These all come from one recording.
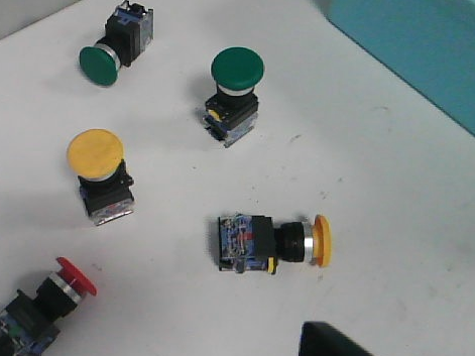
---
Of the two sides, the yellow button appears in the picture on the left.
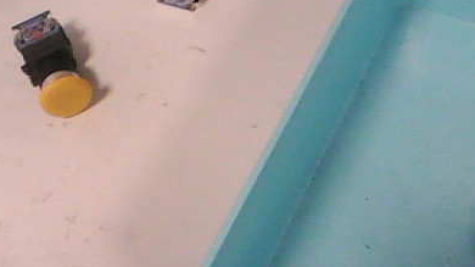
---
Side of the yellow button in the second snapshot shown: left.
